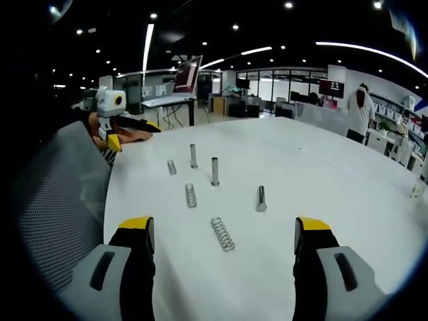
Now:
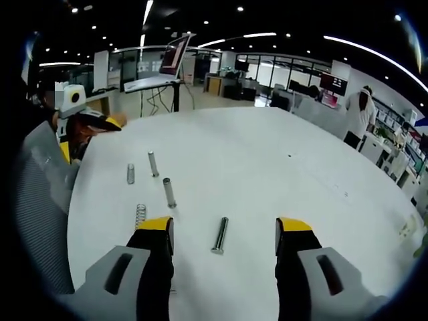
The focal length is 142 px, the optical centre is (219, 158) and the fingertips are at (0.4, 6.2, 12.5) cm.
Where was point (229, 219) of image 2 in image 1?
[264, 189]
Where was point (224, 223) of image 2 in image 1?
[262, 190]
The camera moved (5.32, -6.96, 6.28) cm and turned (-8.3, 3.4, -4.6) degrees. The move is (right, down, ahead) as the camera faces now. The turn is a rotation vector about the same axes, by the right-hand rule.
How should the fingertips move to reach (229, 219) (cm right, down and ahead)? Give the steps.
Same point in image 1: (264, 189)
Lens distortion: small
Without the rotation = (264, 189) rotated by (8.3, -3.4, 4.6) degrees = (252, 171)
Shift in y = 171 - 219 = -48 px
Pixels from centre = 171 - 158 = 13 px
Depth = (focal length * move down - pixels from centre * move ahead) / shift = (142 * (-6.96) - 13 * 6.28) / (-48) = (-988.32 - 81.64) / (-48) = -1069.96 / (-48) = 22.3 cm
Right of the camera ≈ 1.7 cm
Down from the camera ≈ 10.1 cm
From the fingertips = (right, down, depth) - fingertips = (1.7, 10.1, 22.3) - (0.4, 6.2, 12.5) = (1.3, 3.9, 9.8) cm
Is that point where the fingertips would close? no
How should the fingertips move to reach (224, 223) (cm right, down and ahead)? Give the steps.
Same point in image 1: (262, 190)
Lens distortion: small
Without the rotation = (262, 190) rotated by (8.3, -3.4, 4.6) degrees = (250, 171)
Shift in y = 171 - 223 = -52 px
Pixels from centre = 171 - 158 = 13 px
Depth = (focal length * move down - pixels from centre * move ahead) / shift = (142 * (-6.96) - 13 * 6.28) / (-52) = (-988.32 - 81.64) / (-52) = -1069.96 / (-52) = 20.6 cm
Right of the camera ≈ 0.7 cm
Down from the camera ≈ 10.1 cm
From the fingertips = (right, down, depth) - fingertips = (0.7, 10.1, 20.6) - (0.4, 6.2, 12.5) = (0.3, 3.9, 8.1) cm
Is that point where the fingertips would close? no
